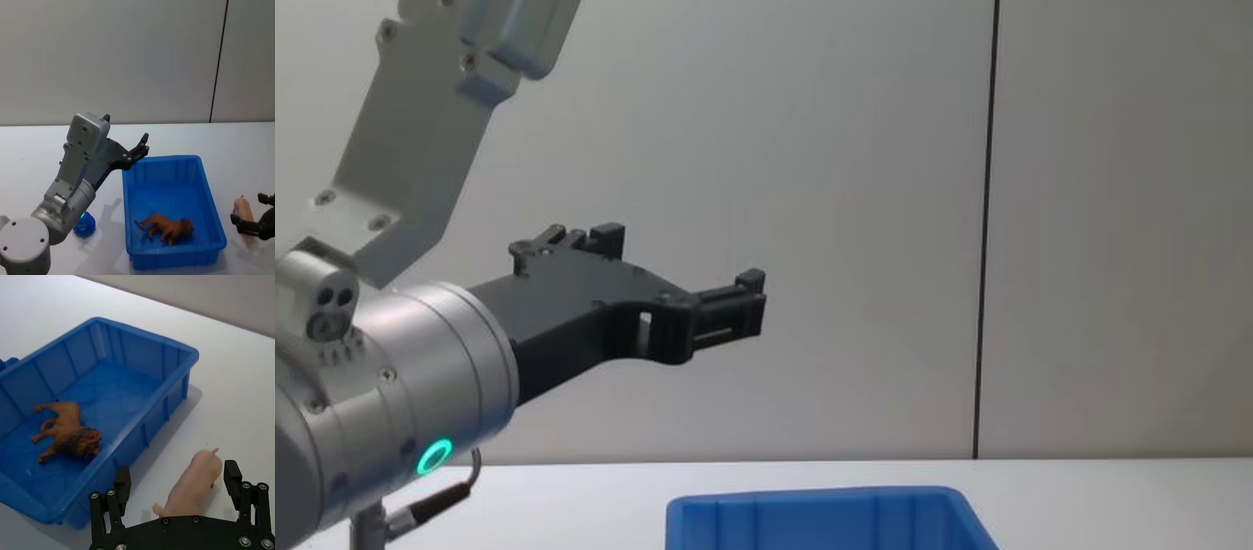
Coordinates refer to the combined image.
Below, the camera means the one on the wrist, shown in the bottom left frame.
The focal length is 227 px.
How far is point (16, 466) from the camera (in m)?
0.25
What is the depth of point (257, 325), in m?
0.45
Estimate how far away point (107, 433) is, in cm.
28.5
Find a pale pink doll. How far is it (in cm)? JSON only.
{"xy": [192, 482], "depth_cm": 19.6}
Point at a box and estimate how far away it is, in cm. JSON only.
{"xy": [177, 352], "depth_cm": 29.4}
